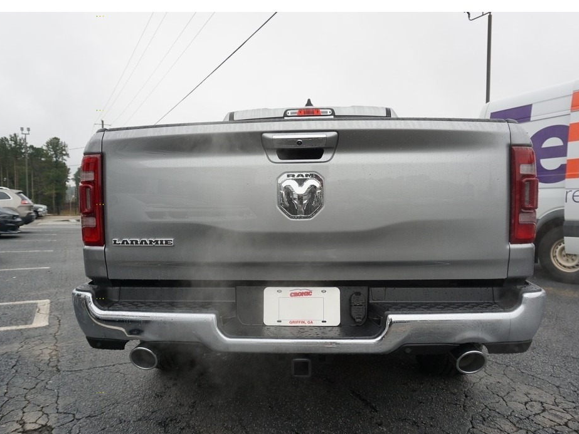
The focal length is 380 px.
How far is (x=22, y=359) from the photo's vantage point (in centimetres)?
289

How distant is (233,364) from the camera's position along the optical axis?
2701mm

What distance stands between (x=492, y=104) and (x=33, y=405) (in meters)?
6.64

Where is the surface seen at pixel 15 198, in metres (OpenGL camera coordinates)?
(-10.11, 0.68, -14.06)

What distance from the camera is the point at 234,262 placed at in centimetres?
181

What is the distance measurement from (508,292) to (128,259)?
1.86 m

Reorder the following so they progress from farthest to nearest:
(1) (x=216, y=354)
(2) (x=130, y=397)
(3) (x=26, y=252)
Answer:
1. (3) (x=26, y=252)
2. (1) (x=216, y=354)
3. (2) (x=130, y=397)

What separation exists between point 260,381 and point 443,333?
127cm

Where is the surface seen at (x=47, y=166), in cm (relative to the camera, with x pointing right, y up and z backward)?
(-4497, 938, -7113)

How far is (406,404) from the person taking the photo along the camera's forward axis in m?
2.14

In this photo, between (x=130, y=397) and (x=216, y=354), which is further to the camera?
(x=216, y=354)

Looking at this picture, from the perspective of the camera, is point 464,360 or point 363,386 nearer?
point 464,360

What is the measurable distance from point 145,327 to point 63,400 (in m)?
1.03

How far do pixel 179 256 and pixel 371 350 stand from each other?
39.2 inches

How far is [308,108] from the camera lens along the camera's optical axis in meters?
2.36

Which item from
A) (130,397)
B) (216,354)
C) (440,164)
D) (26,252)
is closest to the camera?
(440,164)

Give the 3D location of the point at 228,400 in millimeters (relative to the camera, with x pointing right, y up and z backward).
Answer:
(-354, -1069, -2187)

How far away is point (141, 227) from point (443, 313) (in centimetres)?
147

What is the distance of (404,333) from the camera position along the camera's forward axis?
5.46 ft

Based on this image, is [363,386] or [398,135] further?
[363,386]

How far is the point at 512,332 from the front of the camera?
169 centimetres

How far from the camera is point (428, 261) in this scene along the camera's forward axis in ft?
5.83

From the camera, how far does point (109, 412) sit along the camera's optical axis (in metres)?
2.11
